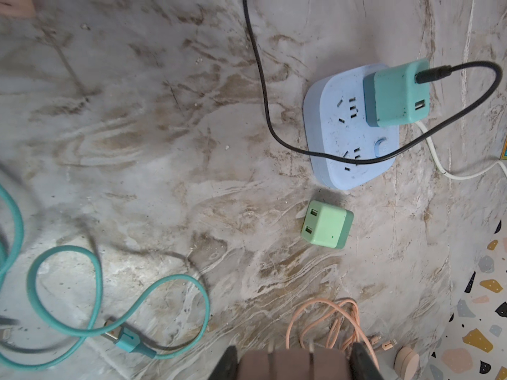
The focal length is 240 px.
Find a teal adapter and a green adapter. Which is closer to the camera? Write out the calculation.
Teal adapter: at (394, 96), depth ≈ 18.9 cm
Green adapter: at (326, 224), depth ≈ 24.3 cm
Comparison: 18.9 < 24.3
Closer: teal adapter
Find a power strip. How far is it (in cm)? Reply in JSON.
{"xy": [320, 140], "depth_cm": 21.1}
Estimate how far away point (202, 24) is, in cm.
16.8
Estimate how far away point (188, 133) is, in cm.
18.3
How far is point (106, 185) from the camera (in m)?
0.167
